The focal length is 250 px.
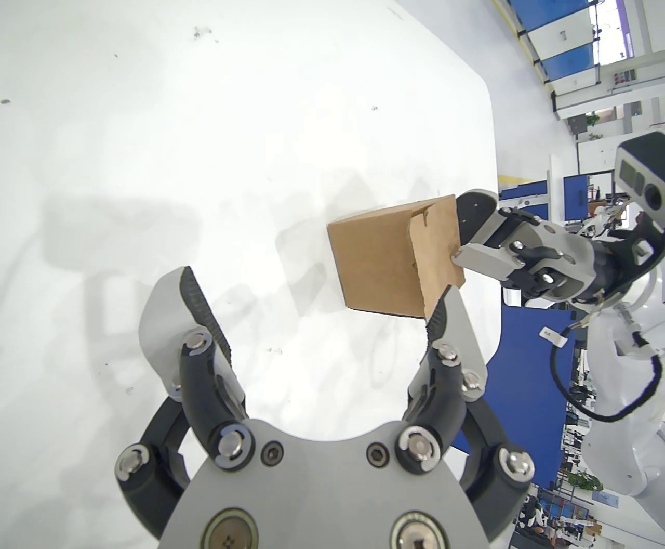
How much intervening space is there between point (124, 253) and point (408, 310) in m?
0.183

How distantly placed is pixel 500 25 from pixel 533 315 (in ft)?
13.700

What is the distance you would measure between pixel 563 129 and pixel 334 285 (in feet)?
23.817

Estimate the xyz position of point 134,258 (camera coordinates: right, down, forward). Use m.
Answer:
(-0.103, -0.013, 0.132)

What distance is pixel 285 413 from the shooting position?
20.1 centimetres

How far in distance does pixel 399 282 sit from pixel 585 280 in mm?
158

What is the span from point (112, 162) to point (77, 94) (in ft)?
0.118

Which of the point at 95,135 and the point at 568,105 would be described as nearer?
the point at 95,135

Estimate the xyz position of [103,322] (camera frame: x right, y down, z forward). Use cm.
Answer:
(-11.4, 2.1, 12.4)

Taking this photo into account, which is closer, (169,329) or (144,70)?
(169,329)

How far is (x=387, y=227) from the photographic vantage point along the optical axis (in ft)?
0.579

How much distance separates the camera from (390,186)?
281 millimetres

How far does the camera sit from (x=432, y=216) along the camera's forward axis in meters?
0.175

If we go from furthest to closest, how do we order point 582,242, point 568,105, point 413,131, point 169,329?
point 568,105
point 413,131
point 582,242
point 169,329

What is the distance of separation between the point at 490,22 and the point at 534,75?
6.575ft

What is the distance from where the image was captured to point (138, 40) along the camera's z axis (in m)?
0.125

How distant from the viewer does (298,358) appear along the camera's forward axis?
0.677 ft

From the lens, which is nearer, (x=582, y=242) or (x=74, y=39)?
(x=74, y=39)

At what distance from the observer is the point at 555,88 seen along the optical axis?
13.548ft

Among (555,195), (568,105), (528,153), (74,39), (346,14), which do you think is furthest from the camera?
(568,105)

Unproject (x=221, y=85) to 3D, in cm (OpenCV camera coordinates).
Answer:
(-6.7, -12.9, 15.7)

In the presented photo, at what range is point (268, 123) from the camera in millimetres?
181

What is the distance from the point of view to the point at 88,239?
0.118 metres
